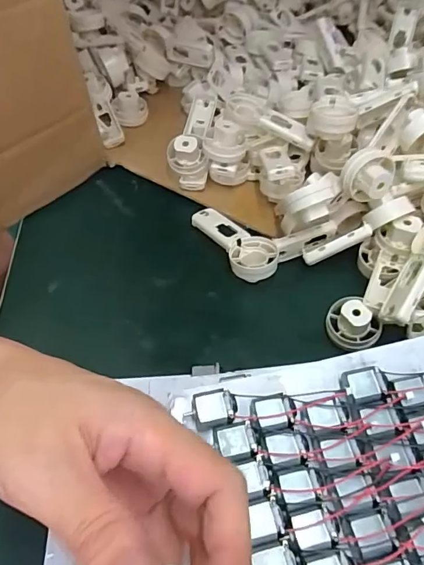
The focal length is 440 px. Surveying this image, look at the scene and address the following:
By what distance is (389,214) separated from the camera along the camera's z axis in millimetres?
343

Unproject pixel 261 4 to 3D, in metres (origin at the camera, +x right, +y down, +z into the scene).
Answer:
(0.068, -0.387, 0.617)

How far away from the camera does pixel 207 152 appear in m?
0.40

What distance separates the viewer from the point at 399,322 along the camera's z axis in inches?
11.65

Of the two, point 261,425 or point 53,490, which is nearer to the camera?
point 53,490

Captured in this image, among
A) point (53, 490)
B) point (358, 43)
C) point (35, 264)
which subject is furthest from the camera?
point (358, 43)

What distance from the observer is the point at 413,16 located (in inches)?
19.16

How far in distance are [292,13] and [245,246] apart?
44.5cm

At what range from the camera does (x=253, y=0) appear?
583mm

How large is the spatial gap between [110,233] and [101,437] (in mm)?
268

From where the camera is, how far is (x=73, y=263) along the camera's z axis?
1.263ft

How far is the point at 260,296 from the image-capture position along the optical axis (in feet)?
1.19

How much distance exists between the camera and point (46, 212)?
1.378ft

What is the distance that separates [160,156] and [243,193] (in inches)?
3.82

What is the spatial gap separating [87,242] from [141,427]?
264 millimetres

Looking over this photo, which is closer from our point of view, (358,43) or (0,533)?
(0,533)

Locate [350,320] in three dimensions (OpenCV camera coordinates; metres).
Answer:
(0.100, 0.027, 0.319)

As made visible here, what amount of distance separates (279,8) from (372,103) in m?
0.34

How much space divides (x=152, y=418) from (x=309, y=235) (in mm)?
243

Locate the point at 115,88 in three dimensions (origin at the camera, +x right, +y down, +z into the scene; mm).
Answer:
(-108, -216, 493)

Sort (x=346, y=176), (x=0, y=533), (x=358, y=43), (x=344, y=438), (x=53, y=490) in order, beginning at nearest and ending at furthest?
(x=53, y=490) < (x=344, y=438) < (x=0, y=533) < (x=346, y=176) < (x=358, y=43)

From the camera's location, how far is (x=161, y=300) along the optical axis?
1.172ft

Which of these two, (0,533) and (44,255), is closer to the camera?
(0,533)
